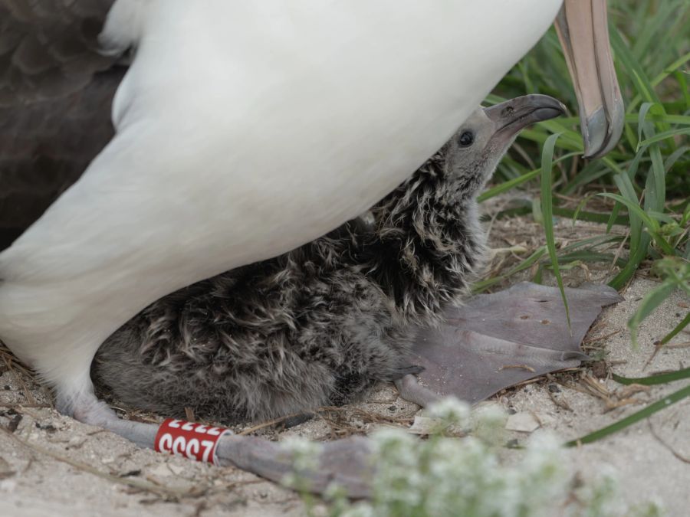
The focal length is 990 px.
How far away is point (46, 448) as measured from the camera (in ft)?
10.0

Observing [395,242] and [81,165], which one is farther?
[395,242]

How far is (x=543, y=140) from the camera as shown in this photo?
4.57 meters

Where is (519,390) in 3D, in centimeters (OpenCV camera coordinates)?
(61, 46, 347)

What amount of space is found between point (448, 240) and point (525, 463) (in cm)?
170

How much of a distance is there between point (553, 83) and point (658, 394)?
93.3 inches

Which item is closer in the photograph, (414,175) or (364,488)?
(364,488)

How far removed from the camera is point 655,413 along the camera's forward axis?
291cm

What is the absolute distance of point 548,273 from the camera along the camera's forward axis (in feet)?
13.6

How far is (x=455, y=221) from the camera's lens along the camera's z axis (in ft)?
12.0

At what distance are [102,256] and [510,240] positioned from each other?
2140 mm

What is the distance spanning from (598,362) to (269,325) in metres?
1.14

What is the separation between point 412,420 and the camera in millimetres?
3389

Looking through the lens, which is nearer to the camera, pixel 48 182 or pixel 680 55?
pixel 48 182

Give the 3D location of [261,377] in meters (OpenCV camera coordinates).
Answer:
(-0.29, 0.41, 3.42)

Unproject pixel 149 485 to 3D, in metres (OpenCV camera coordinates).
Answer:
(-0.55, 0.64, 2.79)

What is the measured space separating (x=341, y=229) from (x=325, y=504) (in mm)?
1124

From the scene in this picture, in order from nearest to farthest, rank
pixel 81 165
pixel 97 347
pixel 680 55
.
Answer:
pixel 81 165 < pixel 97 347 < pixel 680 55

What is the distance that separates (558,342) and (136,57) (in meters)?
1.82

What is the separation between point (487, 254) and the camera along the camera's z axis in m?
3.80

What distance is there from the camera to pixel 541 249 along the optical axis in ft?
13.0

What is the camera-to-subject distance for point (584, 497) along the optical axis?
2.11 meters

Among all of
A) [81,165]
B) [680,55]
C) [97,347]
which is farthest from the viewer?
[680,55]
